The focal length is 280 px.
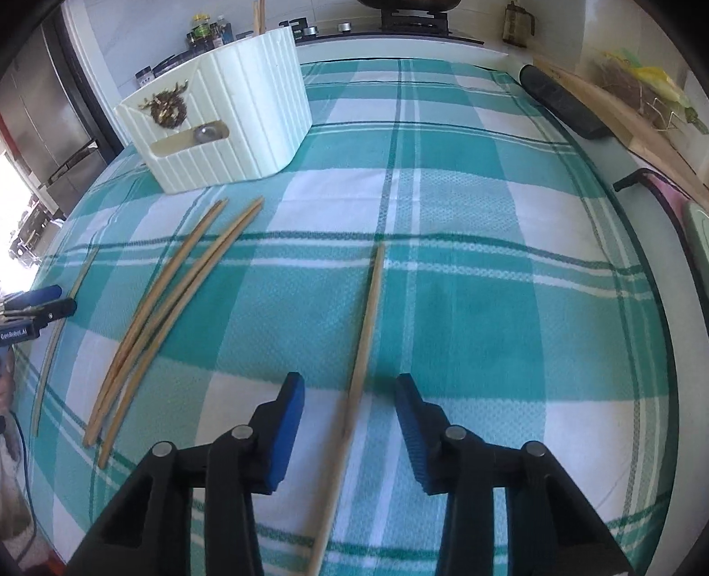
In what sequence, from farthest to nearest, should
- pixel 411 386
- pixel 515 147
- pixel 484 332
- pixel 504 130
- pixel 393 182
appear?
pixel 504 130 → pixel 515 147 → pixel 393 182 → pixel 484 332 → pixel 411 386

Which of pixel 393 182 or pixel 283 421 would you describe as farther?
pixel 393 182

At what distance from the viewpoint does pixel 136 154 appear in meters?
0.357

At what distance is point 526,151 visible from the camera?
0.697ft

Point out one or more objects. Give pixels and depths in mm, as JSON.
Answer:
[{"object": "table", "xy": [556, 265], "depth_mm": 144}, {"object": "cream ribbed holder", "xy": [227, 125], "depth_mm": 170}]

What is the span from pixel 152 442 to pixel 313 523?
0.341 feet

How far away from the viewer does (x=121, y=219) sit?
0.235 meters

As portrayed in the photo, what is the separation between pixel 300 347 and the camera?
0.136 meters

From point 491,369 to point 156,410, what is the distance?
0.187 meters

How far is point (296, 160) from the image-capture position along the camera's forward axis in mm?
228

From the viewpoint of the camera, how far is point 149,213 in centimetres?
22.6

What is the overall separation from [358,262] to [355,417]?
0.280 feet

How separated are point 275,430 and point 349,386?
2.06 inches

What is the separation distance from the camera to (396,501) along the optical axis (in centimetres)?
9.3

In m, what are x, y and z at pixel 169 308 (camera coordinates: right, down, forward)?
(-0.123, 0.012, 0.155)

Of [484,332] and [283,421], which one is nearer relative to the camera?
[283,421]

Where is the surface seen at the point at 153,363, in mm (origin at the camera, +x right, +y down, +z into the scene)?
(-128, 46, 137)

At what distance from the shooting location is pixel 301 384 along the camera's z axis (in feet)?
0.374
